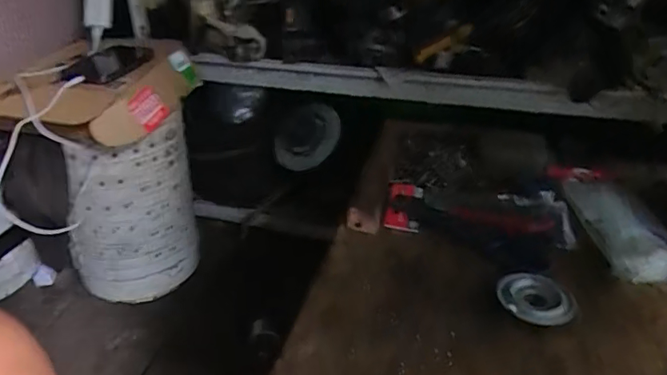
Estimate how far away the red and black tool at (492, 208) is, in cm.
66.5
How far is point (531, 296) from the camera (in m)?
0.523
